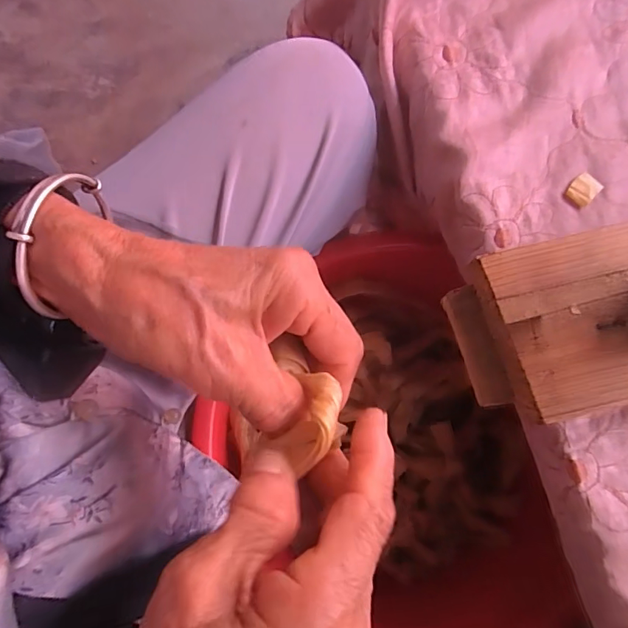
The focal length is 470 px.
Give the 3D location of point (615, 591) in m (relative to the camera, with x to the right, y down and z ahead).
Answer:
(0.156, 0.143, 0.241)

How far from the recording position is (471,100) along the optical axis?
0.30 m

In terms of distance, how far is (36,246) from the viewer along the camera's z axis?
6.49 inches

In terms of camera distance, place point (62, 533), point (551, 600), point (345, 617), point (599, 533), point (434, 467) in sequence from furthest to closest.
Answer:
1. point (434, 467)
2. point (551, 600)
3. point (599, 533)
4. point (62, 533)
5. point (345, 617)

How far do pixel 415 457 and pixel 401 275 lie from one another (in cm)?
16.9

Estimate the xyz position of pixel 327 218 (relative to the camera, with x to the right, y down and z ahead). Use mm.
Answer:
(10, -67, 330)

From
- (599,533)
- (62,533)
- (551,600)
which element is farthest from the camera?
(551,600)

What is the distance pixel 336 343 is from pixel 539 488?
13.93 inches

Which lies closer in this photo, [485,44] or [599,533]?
[599,533]

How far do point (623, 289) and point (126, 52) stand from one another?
0.80m

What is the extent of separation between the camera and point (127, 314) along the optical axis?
0.16 metres

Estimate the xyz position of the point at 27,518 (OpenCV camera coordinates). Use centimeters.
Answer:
(-11.9, 8.5, 19.3)

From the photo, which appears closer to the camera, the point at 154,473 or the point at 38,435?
the point at 38,435

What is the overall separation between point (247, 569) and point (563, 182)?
27.6cm

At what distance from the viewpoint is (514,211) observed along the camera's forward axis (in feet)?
0.93

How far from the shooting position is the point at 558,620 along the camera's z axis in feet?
1.10

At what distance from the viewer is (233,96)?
290 mm

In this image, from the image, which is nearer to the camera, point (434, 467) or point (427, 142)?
point (427, 142)

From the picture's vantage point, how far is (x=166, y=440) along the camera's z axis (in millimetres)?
268

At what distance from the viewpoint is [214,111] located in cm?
28.9

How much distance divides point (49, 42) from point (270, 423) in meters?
0.83

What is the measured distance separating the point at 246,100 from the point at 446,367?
0.29 m

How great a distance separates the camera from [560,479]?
0.26m
